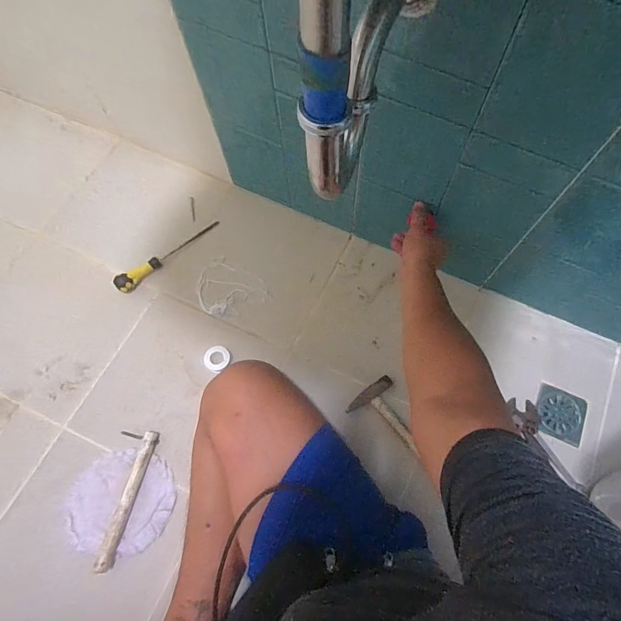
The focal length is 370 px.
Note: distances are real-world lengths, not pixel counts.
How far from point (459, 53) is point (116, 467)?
805mm

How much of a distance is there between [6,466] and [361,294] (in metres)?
0.753

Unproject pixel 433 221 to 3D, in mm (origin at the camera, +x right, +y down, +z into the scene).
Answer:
(221, -156, 656)

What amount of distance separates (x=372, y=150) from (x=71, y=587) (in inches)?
34.40

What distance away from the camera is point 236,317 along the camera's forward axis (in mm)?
779

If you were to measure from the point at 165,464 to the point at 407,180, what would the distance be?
66.1 cm

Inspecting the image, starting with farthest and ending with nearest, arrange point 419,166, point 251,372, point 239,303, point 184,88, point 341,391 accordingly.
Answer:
point 184,88, point 239,303, point 341,391, point 419,166, point 251,372

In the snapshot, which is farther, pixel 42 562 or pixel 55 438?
pixel 55 438

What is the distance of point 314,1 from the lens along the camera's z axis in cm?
23.5

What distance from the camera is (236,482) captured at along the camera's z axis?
508 mm

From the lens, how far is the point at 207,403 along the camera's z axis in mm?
572

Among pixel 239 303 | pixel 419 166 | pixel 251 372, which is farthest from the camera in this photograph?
pixel 239 303

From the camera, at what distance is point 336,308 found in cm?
78.0

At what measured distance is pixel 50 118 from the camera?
42.78 inches

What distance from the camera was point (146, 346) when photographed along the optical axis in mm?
766

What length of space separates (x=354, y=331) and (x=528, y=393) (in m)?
0.365

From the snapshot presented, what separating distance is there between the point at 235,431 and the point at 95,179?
30.67 inches

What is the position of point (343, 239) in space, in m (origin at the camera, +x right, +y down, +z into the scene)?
(0.078, -0.156, 0.851)

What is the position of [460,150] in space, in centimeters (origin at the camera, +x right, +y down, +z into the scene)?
(22.0, -23.0, 54.1)

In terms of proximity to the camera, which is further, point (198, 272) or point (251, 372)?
point (198, 272)

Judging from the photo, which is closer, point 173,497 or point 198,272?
point 173,497

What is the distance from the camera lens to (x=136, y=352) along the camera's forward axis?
76.5 cm

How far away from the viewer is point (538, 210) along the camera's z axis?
0.555m
